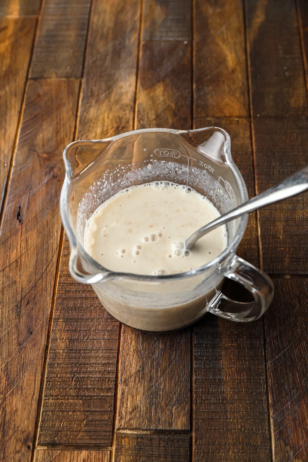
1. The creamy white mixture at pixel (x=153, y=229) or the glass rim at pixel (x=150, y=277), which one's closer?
The glass rim.
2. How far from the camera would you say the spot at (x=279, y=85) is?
60 centimeters.
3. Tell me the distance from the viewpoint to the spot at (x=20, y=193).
55 centimeters.
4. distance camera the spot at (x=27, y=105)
60 centimeters.
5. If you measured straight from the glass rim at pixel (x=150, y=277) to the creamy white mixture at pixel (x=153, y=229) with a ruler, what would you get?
8 centimeters.
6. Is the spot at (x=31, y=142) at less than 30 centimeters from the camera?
Nope.
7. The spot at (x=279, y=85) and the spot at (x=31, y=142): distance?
22 centimeters.
